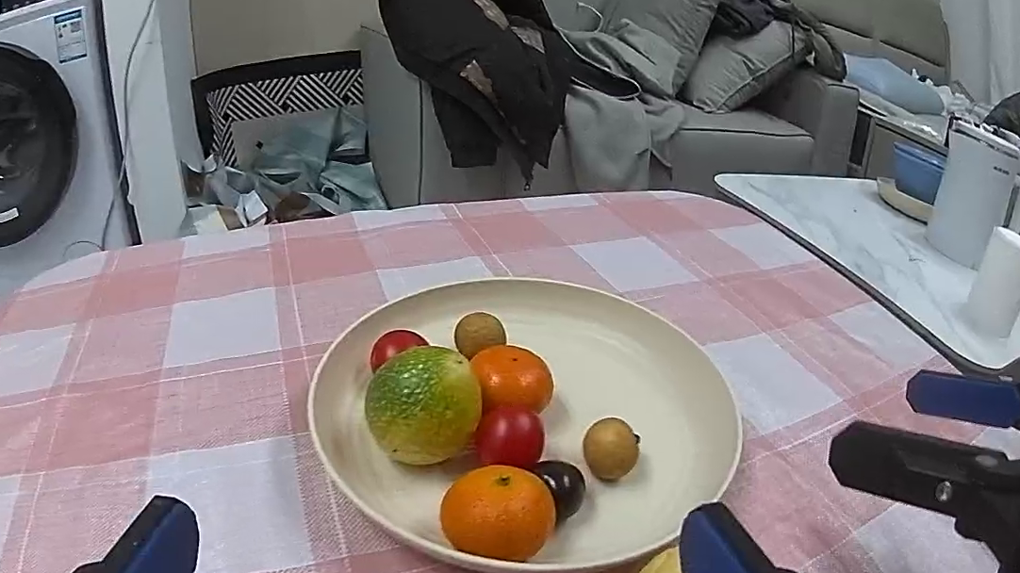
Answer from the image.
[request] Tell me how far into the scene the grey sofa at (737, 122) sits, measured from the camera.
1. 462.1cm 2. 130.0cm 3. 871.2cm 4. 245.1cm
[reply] 2
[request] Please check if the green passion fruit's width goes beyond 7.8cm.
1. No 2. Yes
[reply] 1
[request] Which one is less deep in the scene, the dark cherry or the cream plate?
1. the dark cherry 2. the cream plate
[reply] 1
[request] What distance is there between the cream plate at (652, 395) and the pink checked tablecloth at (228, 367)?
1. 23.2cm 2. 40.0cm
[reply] 1
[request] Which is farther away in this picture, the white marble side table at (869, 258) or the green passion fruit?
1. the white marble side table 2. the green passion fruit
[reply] 1
